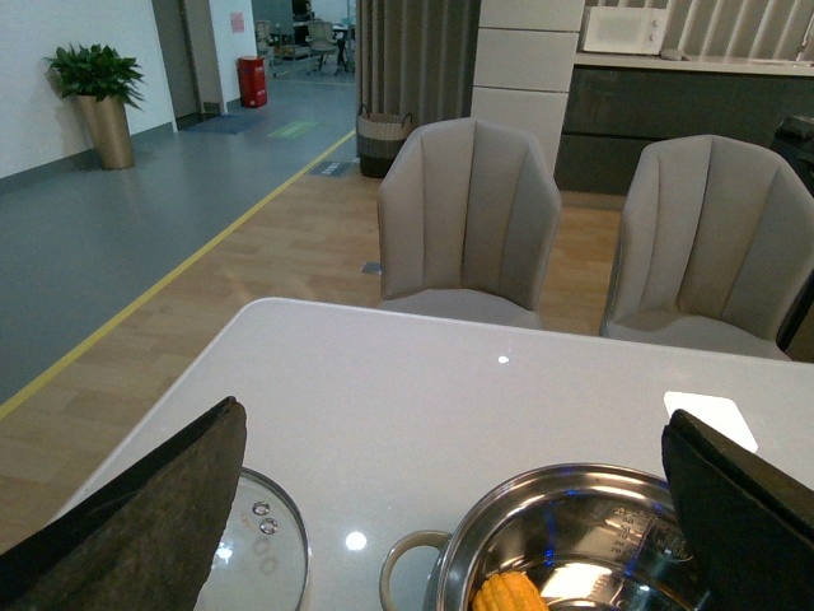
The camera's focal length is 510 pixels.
<question>To aim at the corn, where should the TCP go, across and up or down in mm?</question>
<answer>The move is 63 mm to the right and 268 mm down.</answer>
<question>What's the approach-axis offset to the corn from the fingertips in mm?</question>
<answer>Around 127 mm to go.</answer>
